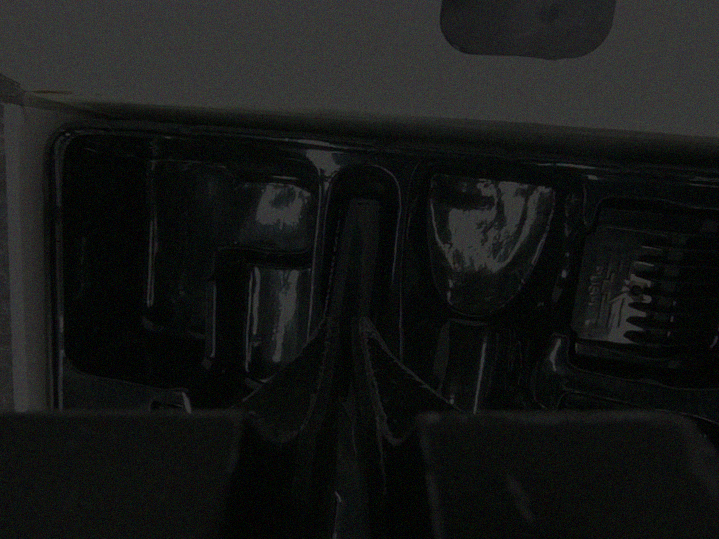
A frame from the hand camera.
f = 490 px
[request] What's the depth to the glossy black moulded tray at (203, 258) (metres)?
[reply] 0.212 m
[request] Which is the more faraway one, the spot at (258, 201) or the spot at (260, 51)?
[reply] the spot at (258, 201)
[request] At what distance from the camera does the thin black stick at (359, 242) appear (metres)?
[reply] 0.162 m
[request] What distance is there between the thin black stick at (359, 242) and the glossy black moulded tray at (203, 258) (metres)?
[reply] 0.085 m
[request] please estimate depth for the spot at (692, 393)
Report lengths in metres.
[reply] 0.144 m
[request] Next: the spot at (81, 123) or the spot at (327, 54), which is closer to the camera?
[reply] the spot at (327, 54)
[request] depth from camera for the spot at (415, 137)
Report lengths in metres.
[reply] 0.164 m
